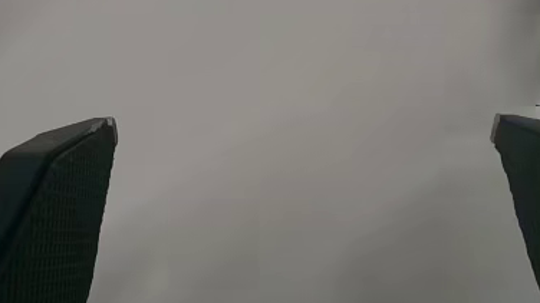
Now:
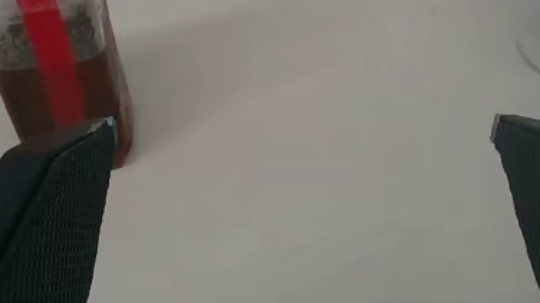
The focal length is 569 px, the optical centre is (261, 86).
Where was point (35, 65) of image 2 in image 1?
out of view
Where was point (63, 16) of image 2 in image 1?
out of view
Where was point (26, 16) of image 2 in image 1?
out of view
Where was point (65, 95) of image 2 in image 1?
out of view
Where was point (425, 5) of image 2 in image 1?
out of view
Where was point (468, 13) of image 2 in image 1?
out of view
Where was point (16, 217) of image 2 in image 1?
on the gripper
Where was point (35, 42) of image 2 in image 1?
out of view
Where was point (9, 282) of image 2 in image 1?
on the gripper
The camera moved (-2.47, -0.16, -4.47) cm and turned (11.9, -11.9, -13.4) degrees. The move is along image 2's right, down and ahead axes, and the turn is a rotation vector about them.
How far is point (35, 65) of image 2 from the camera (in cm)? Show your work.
In image 1: out of view, so can't triangulate
Depth by eye ~ 19.3 cm
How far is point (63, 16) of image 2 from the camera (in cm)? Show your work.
In image 1: out of view, so can't triangulate
Depth by eye ~ 18.4 cm
